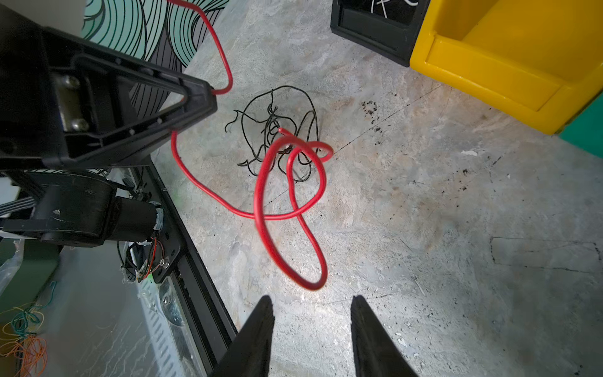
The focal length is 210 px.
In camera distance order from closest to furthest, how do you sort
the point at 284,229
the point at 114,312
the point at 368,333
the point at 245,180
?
the point at 368,333
the point at 284,229
the point at 245,180
the point at 114,312

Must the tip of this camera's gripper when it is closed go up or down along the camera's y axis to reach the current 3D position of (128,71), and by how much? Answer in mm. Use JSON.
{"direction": "up", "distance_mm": 110}

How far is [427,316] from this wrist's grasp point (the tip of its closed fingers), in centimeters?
12.8

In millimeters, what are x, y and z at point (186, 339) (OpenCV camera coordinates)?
(-159, 185, 271)

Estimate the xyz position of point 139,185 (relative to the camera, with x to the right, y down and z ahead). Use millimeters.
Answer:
(-350, 0, 433)

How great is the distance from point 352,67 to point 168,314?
0.402m

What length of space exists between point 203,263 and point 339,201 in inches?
8.60

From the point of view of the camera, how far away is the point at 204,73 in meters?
0.449

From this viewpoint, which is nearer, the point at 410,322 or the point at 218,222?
the point at 410,322

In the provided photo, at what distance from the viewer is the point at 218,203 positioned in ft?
1.051

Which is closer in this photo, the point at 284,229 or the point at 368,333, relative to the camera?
the point at 368,333

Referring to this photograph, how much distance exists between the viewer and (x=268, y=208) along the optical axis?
27.2cm

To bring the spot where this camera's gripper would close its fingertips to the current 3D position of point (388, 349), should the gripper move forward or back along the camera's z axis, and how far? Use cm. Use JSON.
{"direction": "back", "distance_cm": 3.0}

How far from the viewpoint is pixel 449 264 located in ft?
0.559

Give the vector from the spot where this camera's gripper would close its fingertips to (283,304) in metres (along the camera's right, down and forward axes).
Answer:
(-0.027, 0.069, 0.133)

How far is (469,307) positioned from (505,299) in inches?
0.92

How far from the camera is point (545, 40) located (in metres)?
0.177

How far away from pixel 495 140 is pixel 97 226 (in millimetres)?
450

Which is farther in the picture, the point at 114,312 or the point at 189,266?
the point at 114,312

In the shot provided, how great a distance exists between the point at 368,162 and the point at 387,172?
0.022 metres

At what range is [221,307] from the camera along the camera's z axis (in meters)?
0.263

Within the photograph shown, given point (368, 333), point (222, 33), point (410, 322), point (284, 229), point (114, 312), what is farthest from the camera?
point (222, 33)

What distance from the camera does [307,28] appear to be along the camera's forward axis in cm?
33.3

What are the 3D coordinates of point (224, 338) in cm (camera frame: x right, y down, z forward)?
(-10.2, 16.9, 25.0)

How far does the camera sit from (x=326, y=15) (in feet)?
1.047

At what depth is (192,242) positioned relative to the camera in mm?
322

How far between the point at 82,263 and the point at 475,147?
74.0cm
